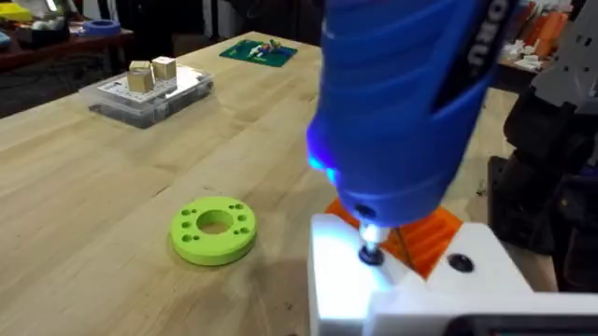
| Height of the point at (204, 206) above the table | 2.0 centimetres |
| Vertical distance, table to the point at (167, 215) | 0.0 centimetres |
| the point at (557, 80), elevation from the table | 17.8 centimetres |
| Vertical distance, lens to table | 28.4 centimetres |
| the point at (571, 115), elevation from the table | 15.3 centimetres |
